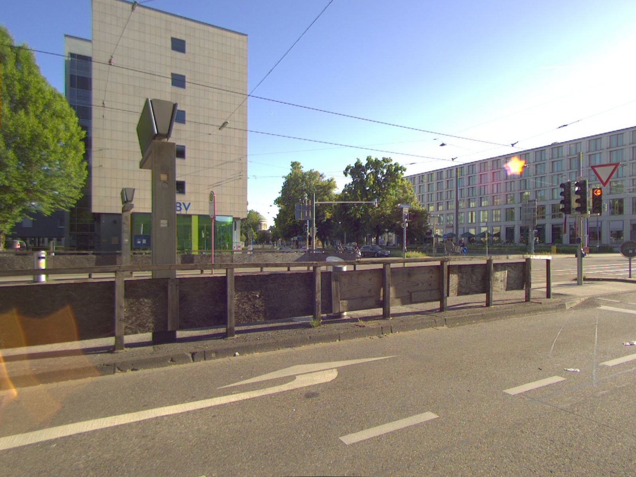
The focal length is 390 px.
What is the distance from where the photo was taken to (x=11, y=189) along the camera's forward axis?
87.8ft

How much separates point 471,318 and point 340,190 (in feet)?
237

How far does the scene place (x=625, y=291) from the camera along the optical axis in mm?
11549

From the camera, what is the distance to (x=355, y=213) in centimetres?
7101

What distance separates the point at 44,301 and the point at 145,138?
2434 mm

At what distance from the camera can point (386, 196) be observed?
61811mm

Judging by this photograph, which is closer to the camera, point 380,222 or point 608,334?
point 608,334

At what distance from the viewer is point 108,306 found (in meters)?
4.92

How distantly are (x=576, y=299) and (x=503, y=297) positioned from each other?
220 centimetres

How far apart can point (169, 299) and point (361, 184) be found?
64169 mm

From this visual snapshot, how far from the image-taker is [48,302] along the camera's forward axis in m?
4.72

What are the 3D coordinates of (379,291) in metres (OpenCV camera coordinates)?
(1.10, 0.93, 7.04)

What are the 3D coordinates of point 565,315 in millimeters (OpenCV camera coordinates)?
(5105, 1520, 7946)

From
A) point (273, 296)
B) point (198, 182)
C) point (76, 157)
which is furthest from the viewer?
point (198, 182)

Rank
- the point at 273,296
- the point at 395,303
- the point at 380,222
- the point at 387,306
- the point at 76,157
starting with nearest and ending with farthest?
the point at 273,296 < the point at 395,303 < the point at 387,306 < the point at 76,157 < the point at 380,222

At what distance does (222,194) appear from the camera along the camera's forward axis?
40.3 m

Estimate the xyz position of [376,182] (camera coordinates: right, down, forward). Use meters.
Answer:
(10.48, -9.56, 69.30)

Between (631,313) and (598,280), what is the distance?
247 inches

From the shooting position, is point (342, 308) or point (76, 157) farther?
point (76, 157)

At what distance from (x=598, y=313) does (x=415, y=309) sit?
4.02m

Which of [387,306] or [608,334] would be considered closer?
[608,334]

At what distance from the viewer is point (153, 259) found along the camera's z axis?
17.4 ft

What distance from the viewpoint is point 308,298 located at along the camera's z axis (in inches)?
249
